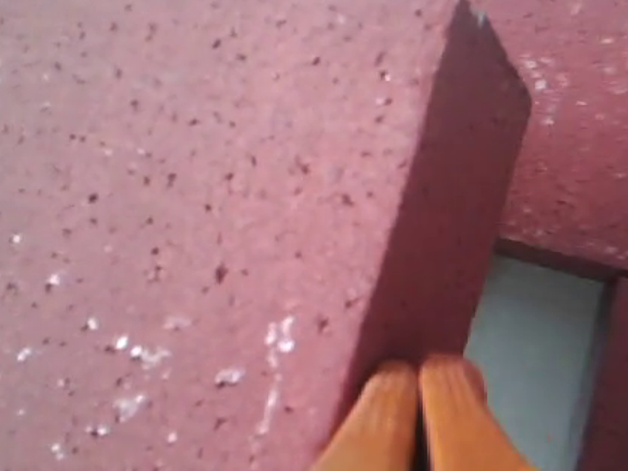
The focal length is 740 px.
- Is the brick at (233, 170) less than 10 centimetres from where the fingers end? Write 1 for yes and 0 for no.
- 1
